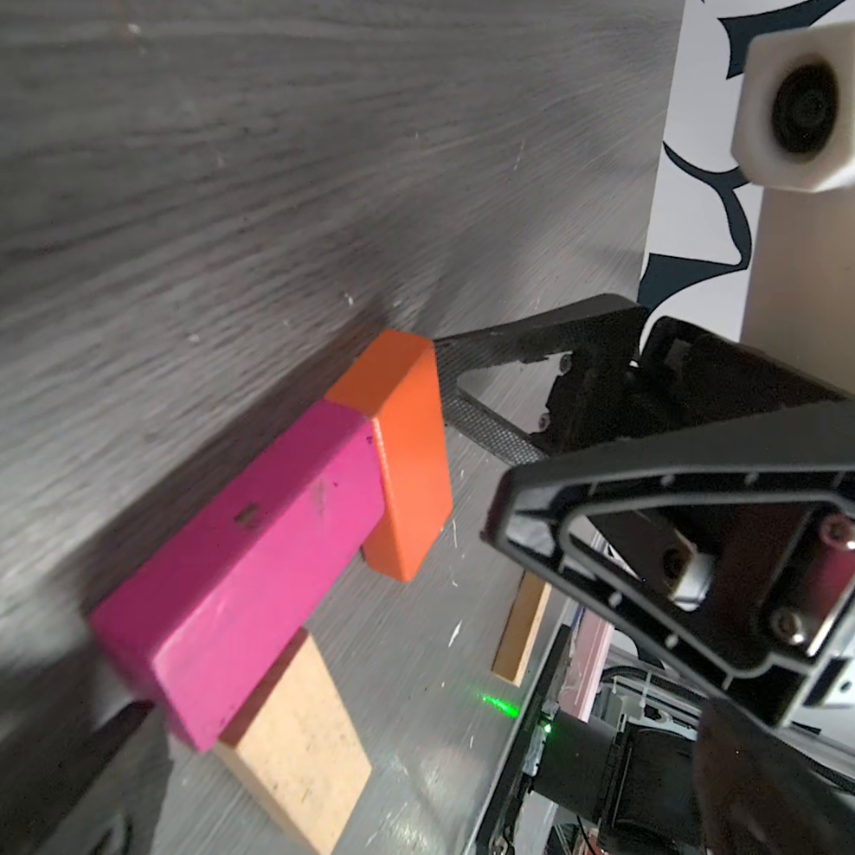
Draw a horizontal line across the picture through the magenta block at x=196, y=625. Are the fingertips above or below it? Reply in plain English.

In the picture, the fingertips are below the magenta block at x=196, y=625.

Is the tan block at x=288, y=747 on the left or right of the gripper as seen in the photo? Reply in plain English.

From the hand's current position, the tan block at x=288, y=747 is to the left.

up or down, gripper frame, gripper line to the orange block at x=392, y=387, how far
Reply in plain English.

The gripper-frame vertical offset from the gripper line to the orange block at x=392, y=387 comes out to 3.4 centimeters up.

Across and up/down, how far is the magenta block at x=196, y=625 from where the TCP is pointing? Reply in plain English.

To center the magenta block at x=196, y=625 on the tool axis, the gripper moves 3.4 centimeters left and 2.0 centimeters up.

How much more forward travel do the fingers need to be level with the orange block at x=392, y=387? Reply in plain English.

In the pointing direction, the distance still to close between the jaws and the orange block at x=392, y=387 is 5.4 centimeters.

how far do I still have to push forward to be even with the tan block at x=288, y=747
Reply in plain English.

Looking down the gripper's axis, the fingertips are behind the tan block at x=288, y=747 by 1.8 centimeters.

